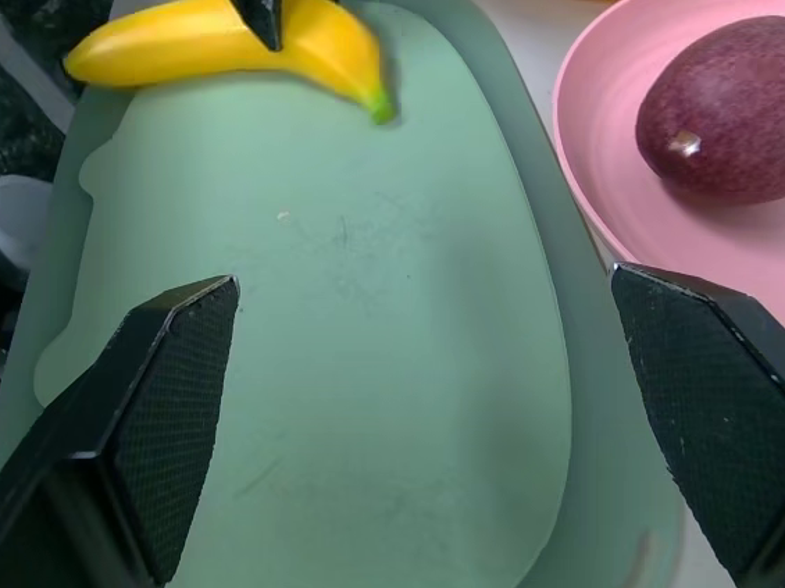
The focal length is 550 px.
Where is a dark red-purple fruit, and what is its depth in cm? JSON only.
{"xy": [730, 127], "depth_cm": 16.2}
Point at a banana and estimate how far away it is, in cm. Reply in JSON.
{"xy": [189, 36], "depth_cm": 25.7}
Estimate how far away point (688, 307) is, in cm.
7.8
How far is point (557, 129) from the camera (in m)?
0.202
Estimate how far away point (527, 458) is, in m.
0.163
